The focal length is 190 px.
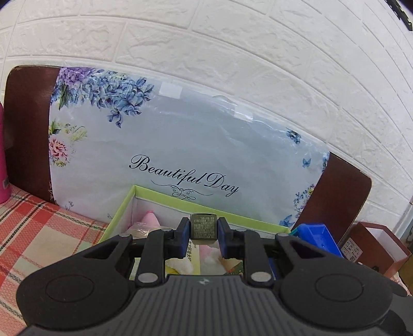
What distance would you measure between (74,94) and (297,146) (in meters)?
0.360

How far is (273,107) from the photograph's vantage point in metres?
0.279

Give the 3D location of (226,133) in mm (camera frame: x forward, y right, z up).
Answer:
(268, 33, 59)

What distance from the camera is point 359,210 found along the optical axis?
0.373 metres

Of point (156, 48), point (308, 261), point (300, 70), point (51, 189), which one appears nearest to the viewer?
point (308, 261)

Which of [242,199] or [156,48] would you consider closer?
[156,48]

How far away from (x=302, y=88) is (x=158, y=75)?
23.1cm

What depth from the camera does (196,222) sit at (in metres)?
0.139

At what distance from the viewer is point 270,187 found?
1.020 feet

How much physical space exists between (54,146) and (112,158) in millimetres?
115

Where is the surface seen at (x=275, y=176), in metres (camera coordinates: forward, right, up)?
(0.304, 0.119, -0.003)

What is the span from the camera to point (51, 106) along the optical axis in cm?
21.7

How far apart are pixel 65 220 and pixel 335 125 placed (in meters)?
0.532

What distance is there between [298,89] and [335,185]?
20.8 centimetres

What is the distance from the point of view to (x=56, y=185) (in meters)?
0.278

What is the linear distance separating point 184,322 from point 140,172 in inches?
10.29

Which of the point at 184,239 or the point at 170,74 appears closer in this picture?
the point at 184,239

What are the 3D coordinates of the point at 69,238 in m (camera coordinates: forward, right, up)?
(0.243, -0.220, -0.104)

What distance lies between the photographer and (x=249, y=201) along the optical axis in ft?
1.043

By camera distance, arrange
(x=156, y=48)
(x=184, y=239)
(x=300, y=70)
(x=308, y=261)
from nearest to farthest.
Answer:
(x=308, y=261), (x=184, y=239), (x=156, y=48), (x=300, y=70)

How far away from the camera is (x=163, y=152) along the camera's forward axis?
272 mm

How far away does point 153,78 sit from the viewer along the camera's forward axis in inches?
9.26

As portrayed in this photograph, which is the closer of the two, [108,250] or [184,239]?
[108,250]
